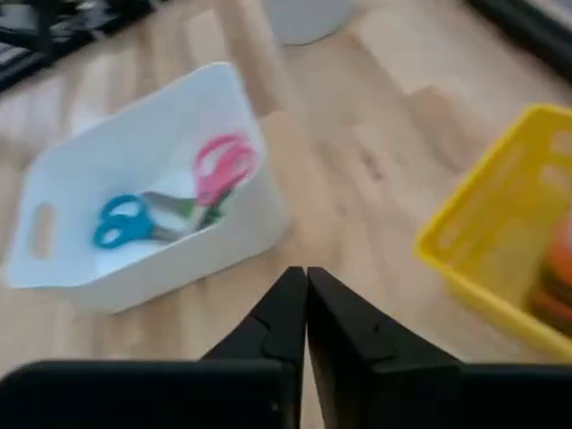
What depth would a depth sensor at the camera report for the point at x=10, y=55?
66.5cm.

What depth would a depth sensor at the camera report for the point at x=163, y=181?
36.8cm.

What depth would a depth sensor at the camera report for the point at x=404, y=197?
27.8cm.

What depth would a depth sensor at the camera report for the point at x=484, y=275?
23.1cm.

